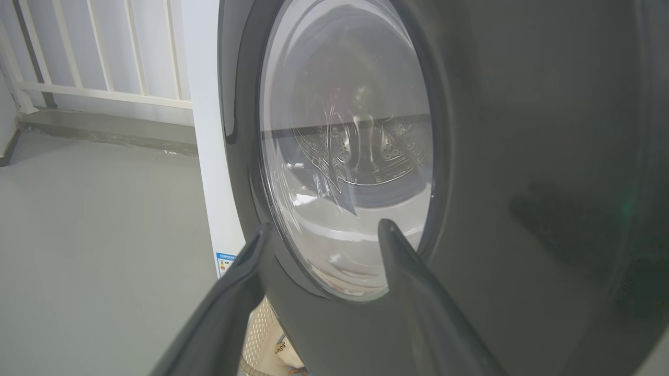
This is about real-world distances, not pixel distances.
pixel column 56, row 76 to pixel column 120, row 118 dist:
285 millimeters
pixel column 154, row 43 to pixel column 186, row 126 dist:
376 millimeters
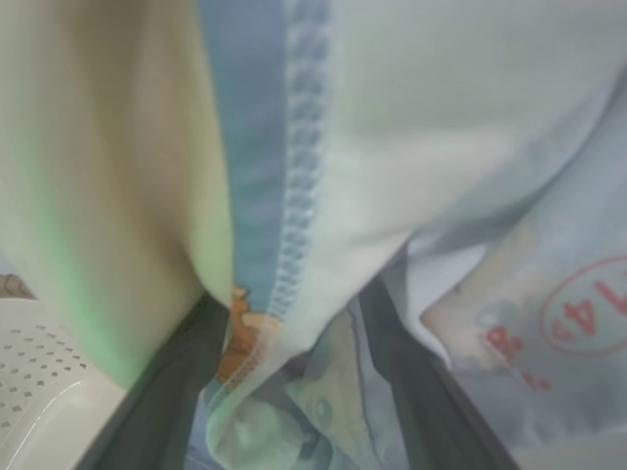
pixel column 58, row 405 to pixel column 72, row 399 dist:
9 millimeters
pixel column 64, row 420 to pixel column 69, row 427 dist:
6 millimeters
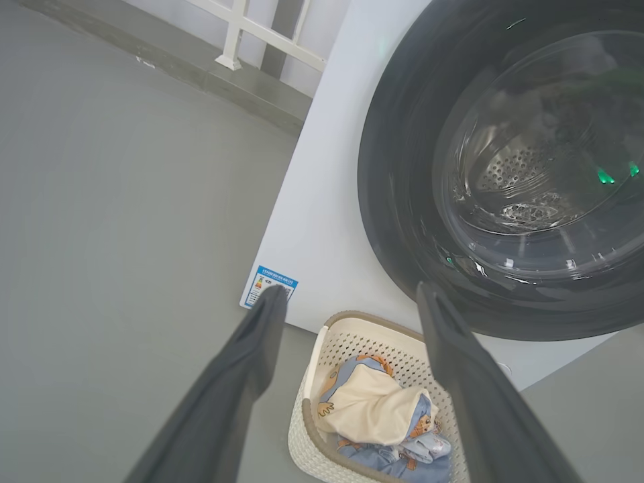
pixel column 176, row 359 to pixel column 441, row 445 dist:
401 millimeters
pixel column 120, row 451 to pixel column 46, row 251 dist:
326 millimeters
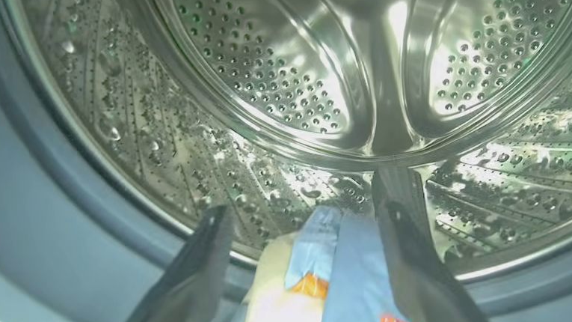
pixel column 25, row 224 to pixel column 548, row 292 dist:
234 millimeters
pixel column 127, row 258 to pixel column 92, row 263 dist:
19 millimeters
